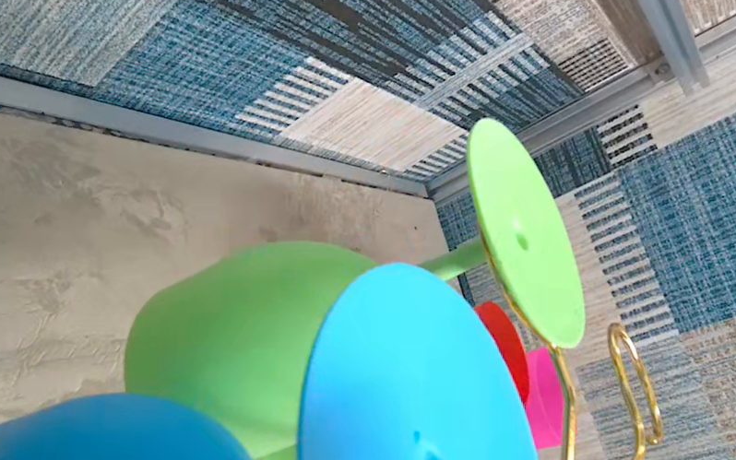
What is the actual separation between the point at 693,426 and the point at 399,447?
0.78 m

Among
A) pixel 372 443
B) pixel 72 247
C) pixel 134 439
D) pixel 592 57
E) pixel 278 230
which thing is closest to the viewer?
pixel 372 443

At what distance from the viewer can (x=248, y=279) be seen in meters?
0.24

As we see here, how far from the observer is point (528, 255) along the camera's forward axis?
195 millimetres

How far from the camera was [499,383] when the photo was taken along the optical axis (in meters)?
0.14

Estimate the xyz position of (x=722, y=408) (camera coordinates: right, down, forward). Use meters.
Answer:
(0.432, 0.203, 0.734)

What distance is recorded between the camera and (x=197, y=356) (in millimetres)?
241

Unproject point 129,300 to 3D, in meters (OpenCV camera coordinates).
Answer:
(-0.166, 0.046, 0.443)

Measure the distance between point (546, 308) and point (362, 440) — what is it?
0.350 feet

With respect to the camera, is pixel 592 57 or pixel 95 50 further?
pixel 592 57

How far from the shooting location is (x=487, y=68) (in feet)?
2.25

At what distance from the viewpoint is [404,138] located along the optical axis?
0.78 meters

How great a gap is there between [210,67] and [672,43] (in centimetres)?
44.0

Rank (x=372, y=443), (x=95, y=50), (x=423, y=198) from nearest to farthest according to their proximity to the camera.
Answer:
(x=372, y=443), (x=95, y=50), (x=423, y=198)

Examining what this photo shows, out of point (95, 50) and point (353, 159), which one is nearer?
point (95, 50)

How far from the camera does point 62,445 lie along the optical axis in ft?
0.52

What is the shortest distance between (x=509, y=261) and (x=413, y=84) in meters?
0.51

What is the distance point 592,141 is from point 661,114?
0.09 meters

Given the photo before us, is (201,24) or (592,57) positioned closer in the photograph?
(201,24)

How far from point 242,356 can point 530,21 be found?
19.62 inches

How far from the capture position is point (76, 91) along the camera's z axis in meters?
0.50

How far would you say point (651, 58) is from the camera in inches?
30.32

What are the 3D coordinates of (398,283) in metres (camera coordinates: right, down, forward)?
(0.006, 0.010, 0.124)
